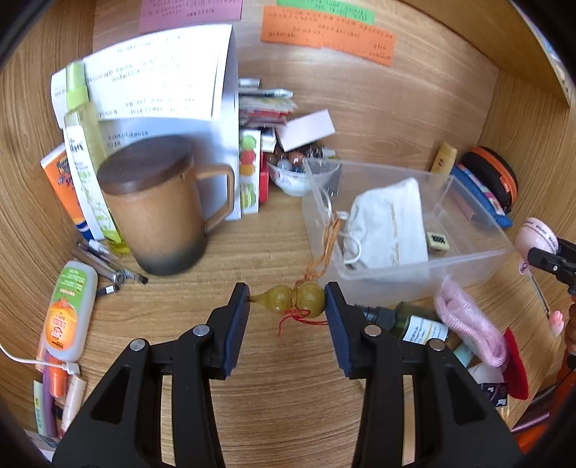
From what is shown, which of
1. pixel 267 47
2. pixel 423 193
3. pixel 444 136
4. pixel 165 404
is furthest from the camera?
pixel 444 136

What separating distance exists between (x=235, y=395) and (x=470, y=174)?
1.730 feet

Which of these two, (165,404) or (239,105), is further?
(239,105)

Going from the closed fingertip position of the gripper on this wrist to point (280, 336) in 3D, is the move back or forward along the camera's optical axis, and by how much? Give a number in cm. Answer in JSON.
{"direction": "forward", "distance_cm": 4.2}

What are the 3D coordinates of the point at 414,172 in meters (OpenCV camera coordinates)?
(0.174, -0.083, 0.263)

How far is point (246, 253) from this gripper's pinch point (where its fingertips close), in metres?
0.114

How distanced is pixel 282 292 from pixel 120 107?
193 mm

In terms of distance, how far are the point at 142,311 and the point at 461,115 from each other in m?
0.633

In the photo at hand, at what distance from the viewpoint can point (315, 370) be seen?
0.502 ft

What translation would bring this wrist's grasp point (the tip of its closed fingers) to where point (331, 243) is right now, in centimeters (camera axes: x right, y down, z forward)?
(3.0, -2.7, 2.4)

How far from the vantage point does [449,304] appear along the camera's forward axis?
0.142 metres

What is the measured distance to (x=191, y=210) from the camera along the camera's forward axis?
178mm

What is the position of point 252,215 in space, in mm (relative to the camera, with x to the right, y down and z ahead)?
(-46, -23, 280)

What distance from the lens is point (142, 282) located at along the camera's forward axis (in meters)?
0.186

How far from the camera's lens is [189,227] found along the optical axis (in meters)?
0.184

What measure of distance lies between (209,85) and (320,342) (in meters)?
0.213

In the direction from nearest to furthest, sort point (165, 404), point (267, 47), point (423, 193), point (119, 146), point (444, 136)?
point (165, 404), point (119, 146), point (267, 47), point (423, 193), point (444, 136)

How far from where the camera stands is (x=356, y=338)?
2.89 inches

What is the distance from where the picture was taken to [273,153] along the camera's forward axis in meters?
0.271

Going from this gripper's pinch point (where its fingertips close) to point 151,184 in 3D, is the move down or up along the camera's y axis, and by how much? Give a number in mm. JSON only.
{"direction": "up", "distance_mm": 69}

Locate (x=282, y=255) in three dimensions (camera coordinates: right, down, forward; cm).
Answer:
(-0.6, 2.4, 23.7)

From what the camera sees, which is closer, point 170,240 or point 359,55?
point 170,240

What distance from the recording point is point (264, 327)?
177 mm

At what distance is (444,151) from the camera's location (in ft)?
1.141

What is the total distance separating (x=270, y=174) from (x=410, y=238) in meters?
0.191

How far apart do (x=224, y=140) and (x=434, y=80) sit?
0.395m
